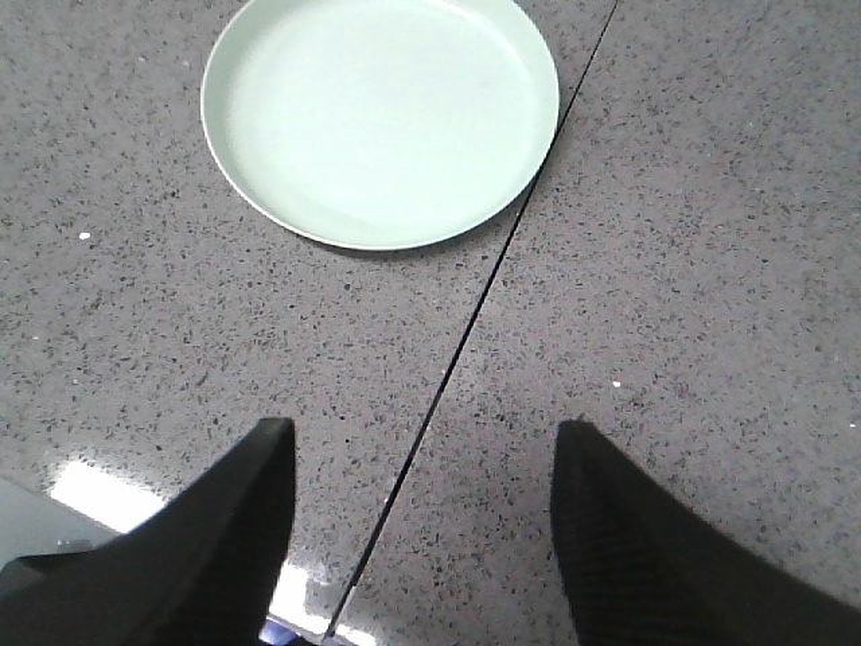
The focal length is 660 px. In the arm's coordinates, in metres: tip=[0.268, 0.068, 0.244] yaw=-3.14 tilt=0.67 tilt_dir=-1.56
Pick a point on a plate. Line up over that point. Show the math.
Plate: pixel (378, 124)
Going straight down, the gripper lands at: (420, 492)
Offset right in the image ≈ -0.027 m
Offset up in the image ≈ 0.193 m
Image right, in the arm's axes = (cos(yaw), sin(yaw)) = (cos(-3.14), sin(-3.14)) = (-1.000, -0.002)
Image up, in the arm's axes = (-sin(yaw), cos(yaw)) = (0.002, -1.000)
Move = offset right * image right + offset up * image up = -0.027 * (-1.000, -0.002) + 0.193 * (0.002, -1.000) = (0.027, -0.193) m
New position = tip + move = (0.268, 0.068) + (0.027, -0.193) = (0.295, -0.125) m
Length of the move = sqrt(0.027^2 + (-0.193)^2) = 0.195 m
Lined up before the move (within 0.02 m)? 0.195 >= 0.02, so no
